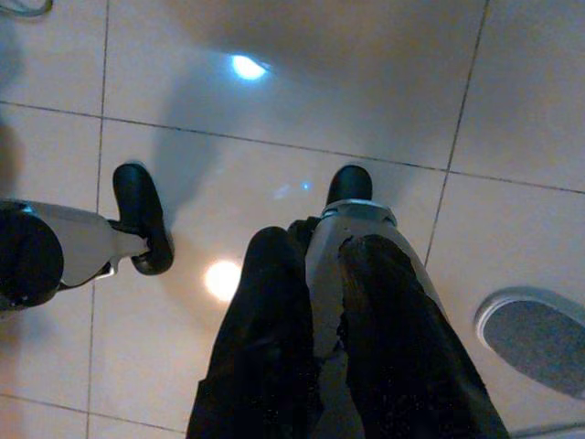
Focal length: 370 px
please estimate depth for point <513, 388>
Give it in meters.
roughly 0.620 m

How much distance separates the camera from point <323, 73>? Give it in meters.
roughly 0.549 m

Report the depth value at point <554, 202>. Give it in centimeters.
roughly 55.9 cm

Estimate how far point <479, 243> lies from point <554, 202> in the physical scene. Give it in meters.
roughly 0.122 m

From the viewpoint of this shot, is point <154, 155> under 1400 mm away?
yep

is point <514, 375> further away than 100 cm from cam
nope

